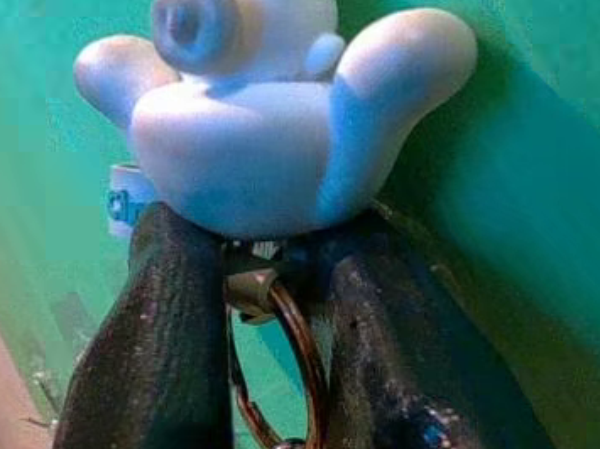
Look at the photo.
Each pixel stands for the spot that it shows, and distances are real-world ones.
how far the spot at [249, 108] from the spot at [21, 103]
Tell me briefly. Estimated: 5.7 in.
The spot at [21, 103] — depth? Tell me briefly. Looks like 7.8 in.
what's the real distance the spot at [374, 341] to the white figurine keychain @ [259, 120]
Tell me briefly. It's about 1.1 in.
